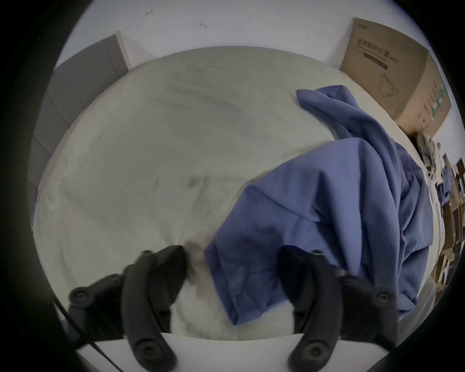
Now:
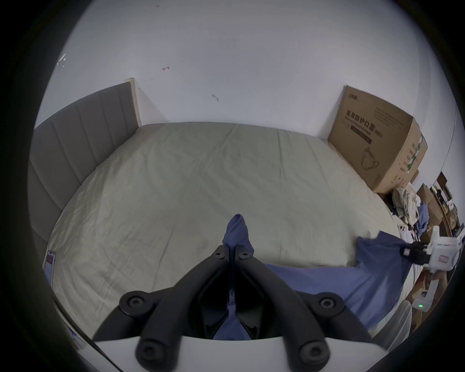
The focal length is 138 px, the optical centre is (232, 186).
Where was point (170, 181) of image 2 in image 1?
[136, 85]
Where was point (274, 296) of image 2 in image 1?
on the gripper
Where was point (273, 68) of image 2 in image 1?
out of view
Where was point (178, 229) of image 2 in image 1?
[122, 112]
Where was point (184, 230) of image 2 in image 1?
[126, 111]
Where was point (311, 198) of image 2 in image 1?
[307, 83]
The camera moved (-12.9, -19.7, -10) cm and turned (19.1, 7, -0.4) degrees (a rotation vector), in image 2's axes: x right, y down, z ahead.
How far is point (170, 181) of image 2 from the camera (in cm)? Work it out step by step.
Match in image 1: (136, 85)
Lens distortion: too large to triangulate
Estimated depth ≈ 43.2 cm
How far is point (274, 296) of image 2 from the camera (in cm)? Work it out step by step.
Match in image 1: it moves with the camera, so can't triangulate
Estimated depth ≈ 4.8 cm
